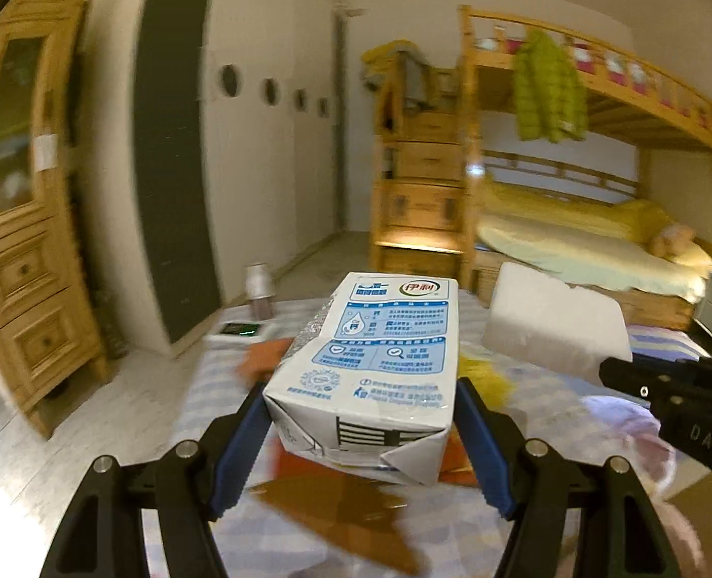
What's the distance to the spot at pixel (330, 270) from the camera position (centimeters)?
about 194.6 cm
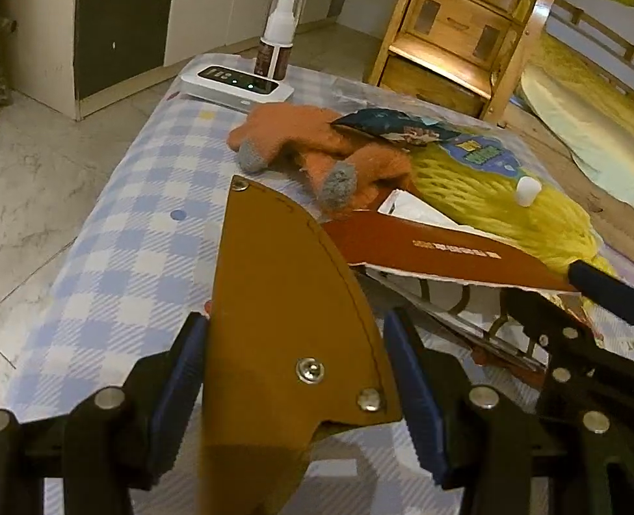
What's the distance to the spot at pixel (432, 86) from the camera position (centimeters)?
about 138.4 cm
